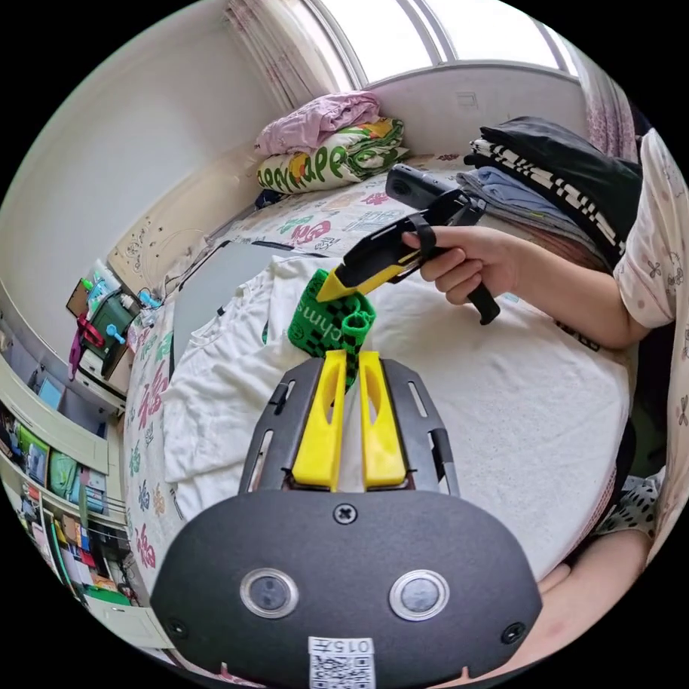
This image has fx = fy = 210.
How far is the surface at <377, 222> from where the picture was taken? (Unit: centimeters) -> 62.5cm
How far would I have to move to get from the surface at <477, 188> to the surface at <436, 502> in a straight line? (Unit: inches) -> 27.6in
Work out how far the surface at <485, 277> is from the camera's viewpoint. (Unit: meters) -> 0.208m
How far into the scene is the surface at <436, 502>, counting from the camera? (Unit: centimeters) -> 4.5cm
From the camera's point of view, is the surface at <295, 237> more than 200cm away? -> no
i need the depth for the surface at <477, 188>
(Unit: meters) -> 0.422m
